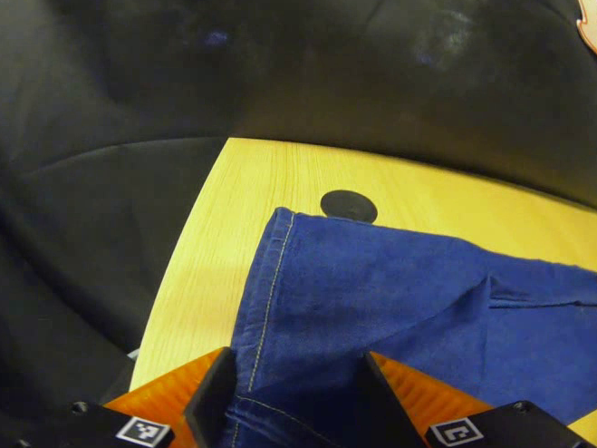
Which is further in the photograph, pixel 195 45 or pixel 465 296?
pixel 195 45

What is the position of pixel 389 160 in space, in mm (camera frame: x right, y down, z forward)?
(120, -97, 362)

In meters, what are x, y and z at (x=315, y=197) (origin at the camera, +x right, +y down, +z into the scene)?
(0.016, -0.029, 0.275)

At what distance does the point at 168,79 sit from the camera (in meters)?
0.258

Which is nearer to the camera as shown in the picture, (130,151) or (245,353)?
(245,353)

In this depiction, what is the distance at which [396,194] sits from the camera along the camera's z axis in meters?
0.299

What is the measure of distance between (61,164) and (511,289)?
0.533 m

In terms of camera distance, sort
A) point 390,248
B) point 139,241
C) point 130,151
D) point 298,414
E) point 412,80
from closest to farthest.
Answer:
1. point 298,414
2. point 390,248
3. point 412,80
4. point 130,151
5. point 139,241

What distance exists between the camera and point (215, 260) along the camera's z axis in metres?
0.194

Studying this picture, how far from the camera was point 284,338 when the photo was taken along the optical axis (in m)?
0.149

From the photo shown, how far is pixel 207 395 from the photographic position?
0.306ft

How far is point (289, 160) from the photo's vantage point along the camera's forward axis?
33.2cm

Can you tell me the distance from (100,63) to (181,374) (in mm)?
346

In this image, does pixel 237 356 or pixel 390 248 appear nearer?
pixel 237 356

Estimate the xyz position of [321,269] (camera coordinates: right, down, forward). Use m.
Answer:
(0.015, 0.035, 0.192)

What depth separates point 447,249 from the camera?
0.701 feet

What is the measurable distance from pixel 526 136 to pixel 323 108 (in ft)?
0.966

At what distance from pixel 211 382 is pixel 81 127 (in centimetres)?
36.1

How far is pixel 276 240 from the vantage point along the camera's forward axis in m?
0.212

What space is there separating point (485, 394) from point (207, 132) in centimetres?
39.4

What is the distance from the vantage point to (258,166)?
1.023 ft

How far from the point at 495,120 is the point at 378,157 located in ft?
0.578

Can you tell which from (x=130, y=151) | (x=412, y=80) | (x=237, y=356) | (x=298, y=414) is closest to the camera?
(x=298, y=414)
